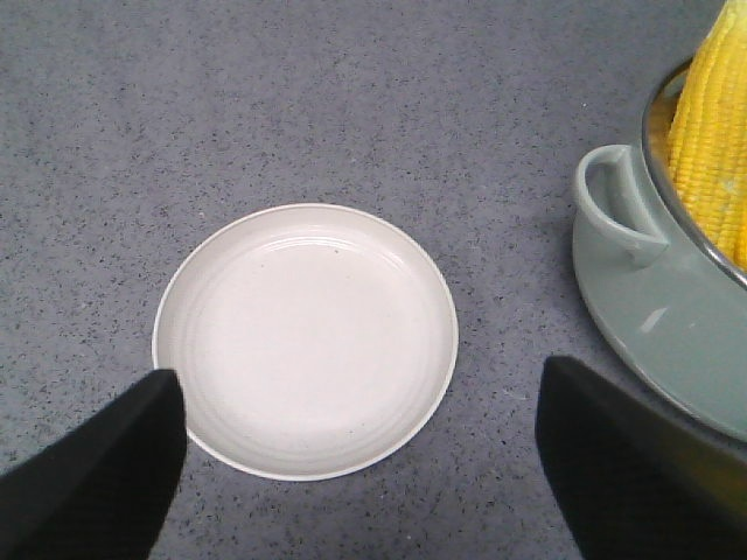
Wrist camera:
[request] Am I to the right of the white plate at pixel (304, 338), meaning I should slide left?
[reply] Yes.
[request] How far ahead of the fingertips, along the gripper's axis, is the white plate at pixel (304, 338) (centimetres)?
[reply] 24.3 centimeters.
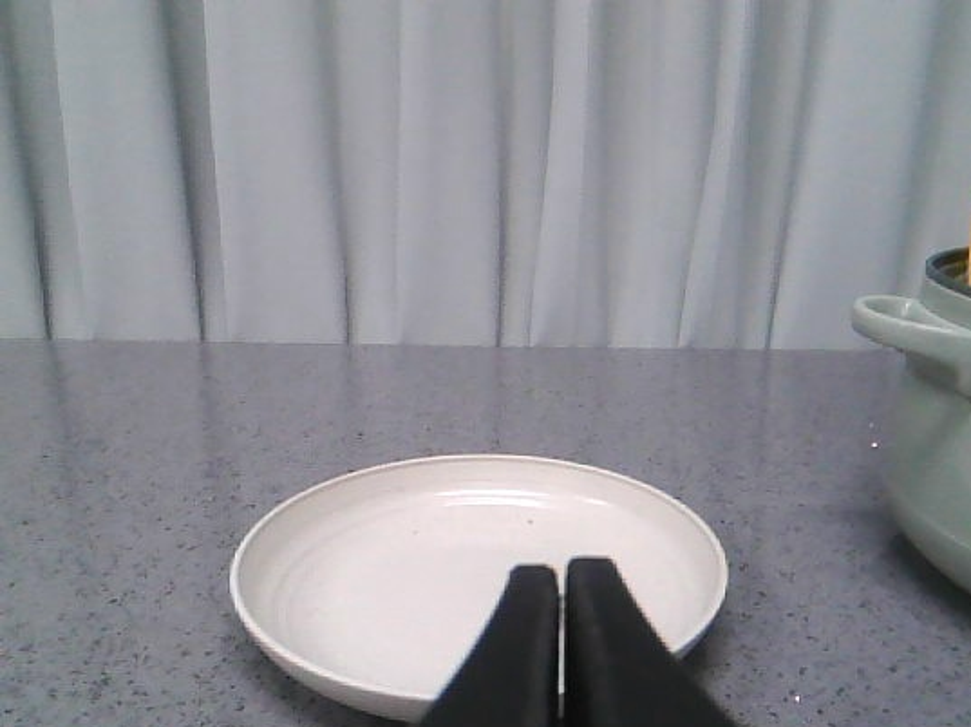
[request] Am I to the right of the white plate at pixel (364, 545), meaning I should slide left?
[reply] Yes.
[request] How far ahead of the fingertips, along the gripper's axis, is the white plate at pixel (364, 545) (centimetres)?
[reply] 25.1 centimeters.
